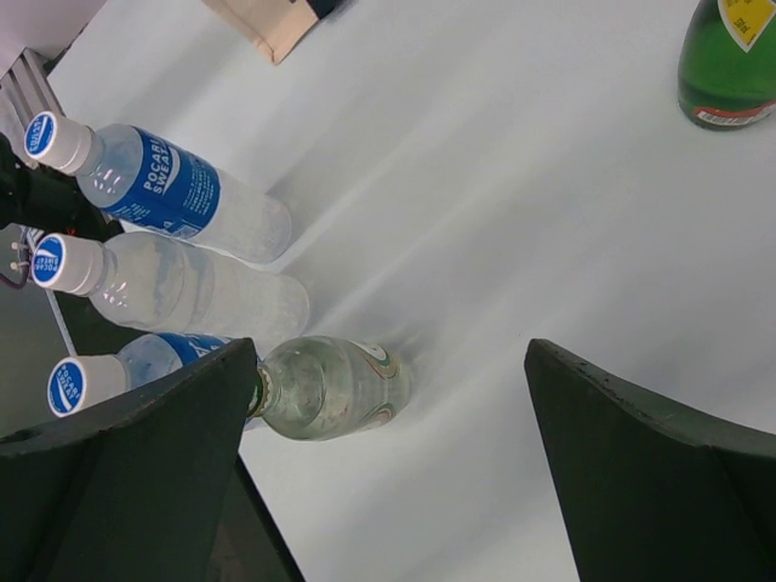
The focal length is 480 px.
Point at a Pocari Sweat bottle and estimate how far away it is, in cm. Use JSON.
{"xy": [149, 182], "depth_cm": 30.4}
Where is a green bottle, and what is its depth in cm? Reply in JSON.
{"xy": [729, 53], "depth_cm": 24.7}
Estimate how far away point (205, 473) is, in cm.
11.1
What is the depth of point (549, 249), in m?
0.348
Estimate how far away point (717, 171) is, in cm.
31.4
